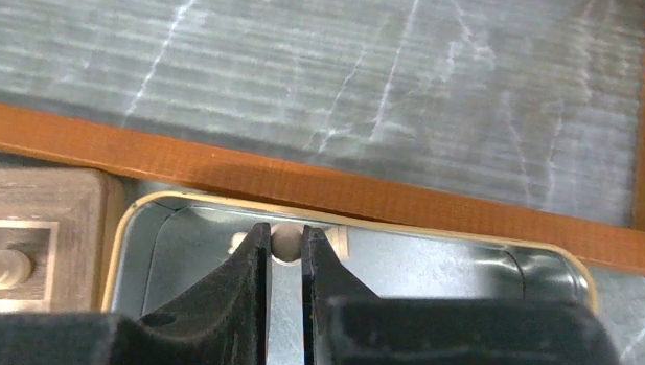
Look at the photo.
(1) Of the spot at pixel (540, 236) and the spot at pixel (586, 276), is the latter farther from the camera? Answer in JSON.
Solution: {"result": false}
(2) Give the depth of the spot at pixel (353, 114) relative to the camera. I need it in cm. Answer in JSON.
Solution: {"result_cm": 24}
(3) What distance is the spot at pixel (620, 131) from the camera at? I need it in cm. Answer in JSON.
Solution: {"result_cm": 25}
